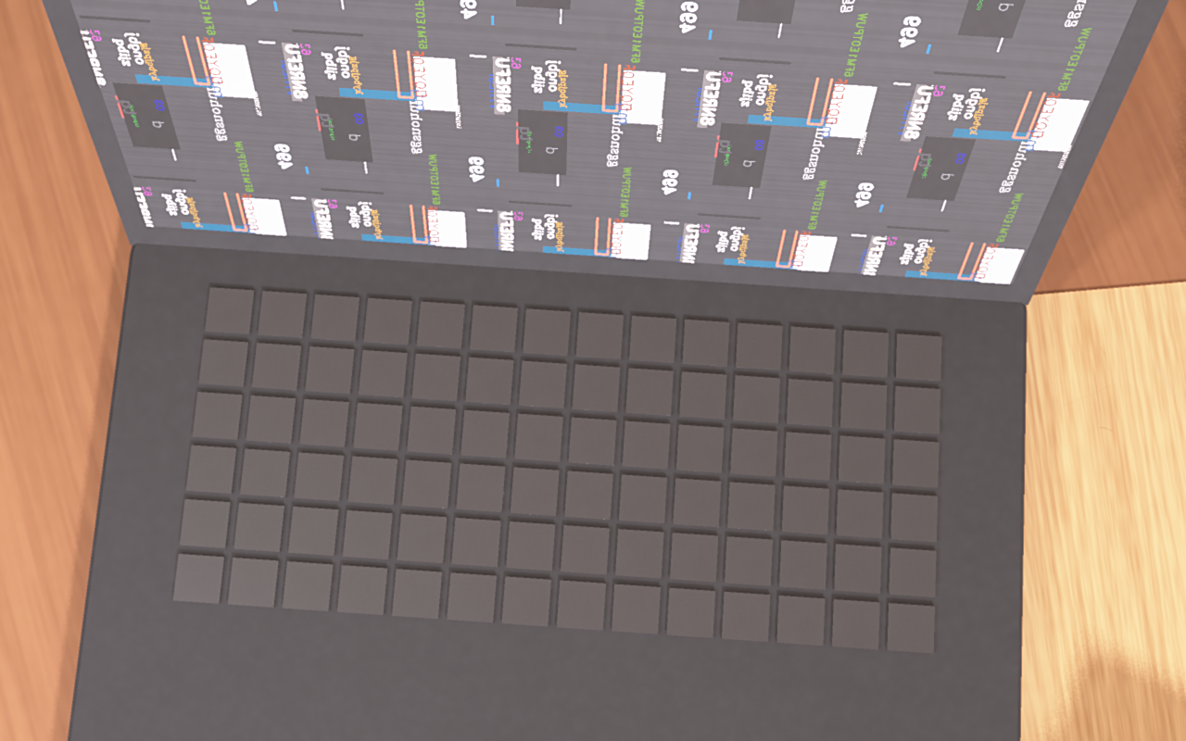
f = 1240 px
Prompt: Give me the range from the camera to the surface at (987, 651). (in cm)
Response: 42.7 centimeters

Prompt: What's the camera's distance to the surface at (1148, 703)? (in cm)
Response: 43.6 centimeters

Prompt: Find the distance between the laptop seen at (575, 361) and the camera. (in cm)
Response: 44.2 centimeters

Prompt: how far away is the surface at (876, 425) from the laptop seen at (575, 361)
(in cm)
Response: 10.9 centimeters

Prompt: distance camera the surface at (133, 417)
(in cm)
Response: 43.9 centimeters

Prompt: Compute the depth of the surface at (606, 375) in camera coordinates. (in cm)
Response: 44.1 centimeters

